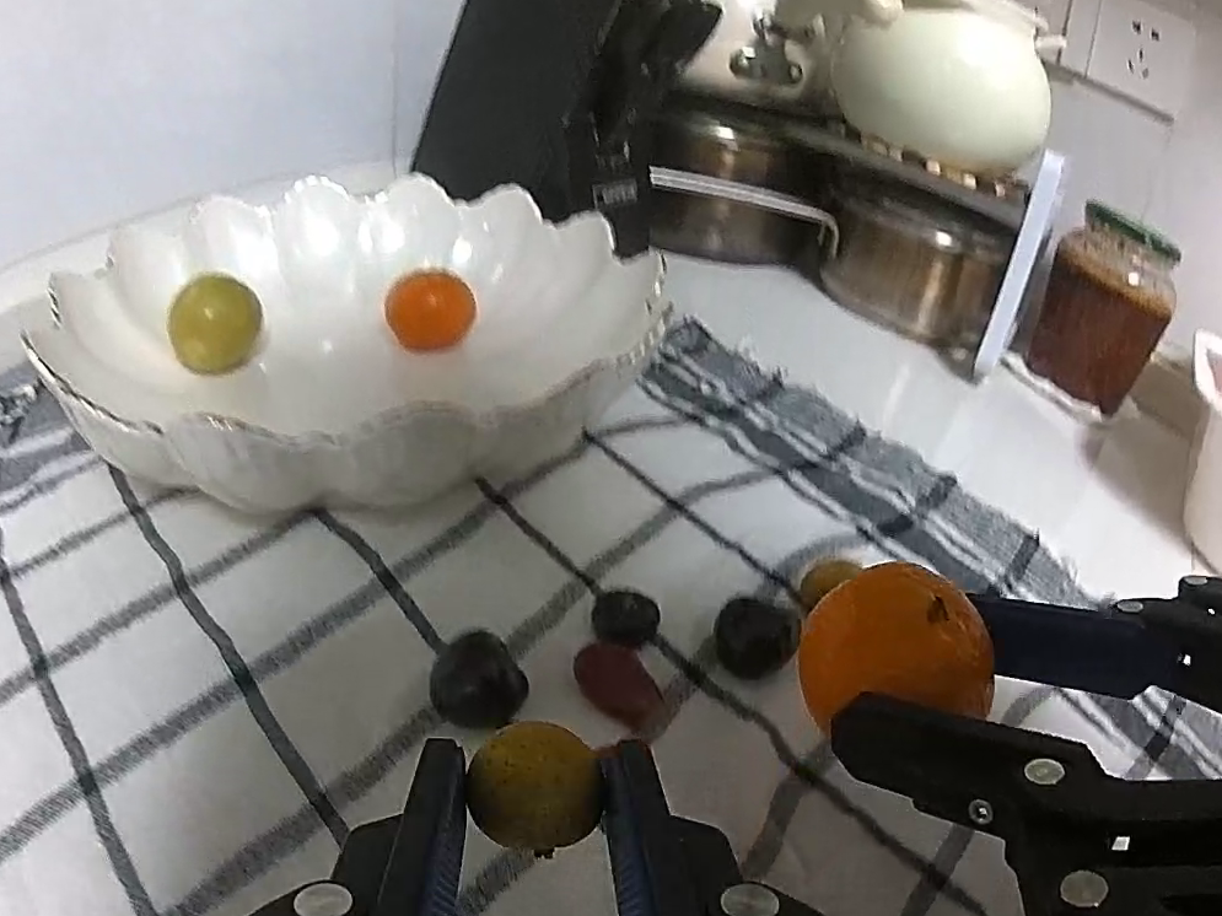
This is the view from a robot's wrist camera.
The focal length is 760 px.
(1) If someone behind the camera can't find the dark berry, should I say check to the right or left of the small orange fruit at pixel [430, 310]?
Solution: right
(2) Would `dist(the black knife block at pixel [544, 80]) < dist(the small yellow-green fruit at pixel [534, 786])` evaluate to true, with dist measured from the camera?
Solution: no
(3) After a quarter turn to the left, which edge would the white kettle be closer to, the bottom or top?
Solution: top
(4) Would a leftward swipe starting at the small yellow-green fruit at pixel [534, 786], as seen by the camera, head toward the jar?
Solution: no
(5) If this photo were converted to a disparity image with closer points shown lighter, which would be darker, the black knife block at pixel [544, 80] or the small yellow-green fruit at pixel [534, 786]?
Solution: the black knife block
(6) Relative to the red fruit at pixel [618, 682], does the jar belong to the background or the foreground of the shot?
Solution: the background
